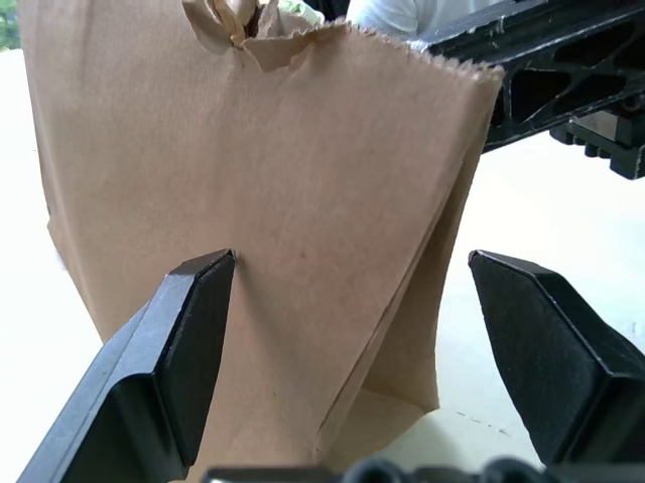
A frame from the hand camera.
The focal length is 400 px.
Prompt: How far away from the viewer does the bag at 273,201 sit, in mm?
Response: ~95 mm.

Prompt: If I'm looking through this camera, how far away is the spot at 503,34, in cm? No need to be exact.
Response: ~8 cm.

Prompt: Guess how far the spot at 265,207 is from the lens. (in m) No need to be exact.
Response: ~0.10 m.

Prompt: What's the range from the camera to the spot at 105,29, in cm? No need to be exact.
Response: ~12 cm.

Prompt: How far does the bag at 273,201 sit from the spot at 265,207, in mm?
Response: ~3 mm.

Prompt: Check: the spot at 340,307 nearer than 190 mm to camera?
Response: Yes.

